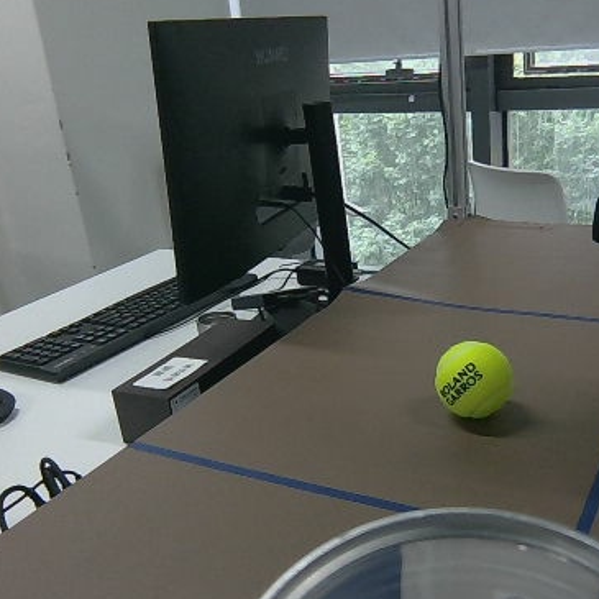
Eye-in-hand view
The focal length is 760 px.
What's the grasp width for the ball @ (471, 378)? 6.7cm
